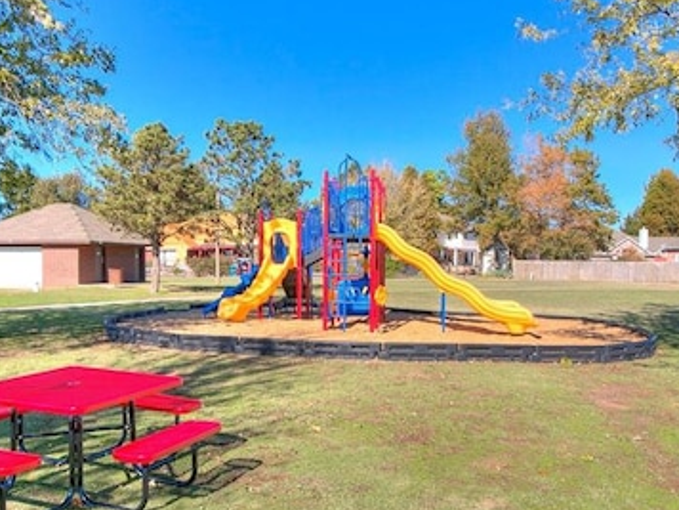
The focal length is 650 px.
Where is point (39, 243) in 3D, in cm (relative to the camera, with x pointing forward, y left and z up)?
(3768, 1736, 59)

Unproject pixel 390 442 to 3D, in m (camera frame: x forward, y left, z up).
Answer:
(6.44, -0.51, -1.90)

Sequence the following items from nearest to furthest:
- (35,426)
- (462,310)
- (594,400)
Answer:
1. (35,426)
2. (594,400)
3. (462,310)

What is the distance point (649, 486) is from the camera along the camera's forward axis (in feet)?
17.2

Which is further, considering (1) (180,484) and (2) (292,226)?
(2) (292,226)

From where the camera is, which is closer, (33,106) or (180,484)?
(180,484)

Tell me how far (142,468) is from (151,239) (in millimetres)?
29063

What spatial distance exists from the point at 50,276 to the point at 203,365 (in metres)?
30.5

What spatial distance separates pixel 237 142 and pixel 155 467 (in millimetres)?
36618

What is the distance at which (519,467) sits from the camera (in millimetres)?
5686

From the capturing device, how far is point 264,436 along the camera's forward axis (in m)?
6.66

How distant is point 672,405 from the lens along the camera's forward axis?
8.18 m

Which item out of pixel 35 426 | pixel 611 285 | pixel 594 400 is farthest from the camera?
pixel 611 285

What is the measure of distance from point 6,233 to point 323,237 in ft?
103

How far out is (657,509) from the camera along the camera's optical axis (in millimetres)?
4741

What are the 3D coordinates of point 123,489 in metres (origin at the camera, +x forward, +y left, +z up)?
(5.12, 1.75, -1.90)

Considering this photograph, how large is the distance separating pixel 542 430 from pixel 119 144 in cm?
820

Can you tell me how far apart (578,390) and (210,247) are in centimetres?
6013

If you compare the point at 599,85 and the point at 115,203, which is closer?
the point at 599,85

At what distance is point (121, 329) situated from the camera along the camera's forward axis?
13745mm

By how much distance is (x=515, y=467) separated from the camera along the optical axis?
224 inches

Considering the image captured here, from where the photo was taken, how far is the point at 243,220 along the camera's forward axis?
134 ft

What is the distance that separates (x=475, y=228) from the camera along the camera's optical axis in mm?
62567
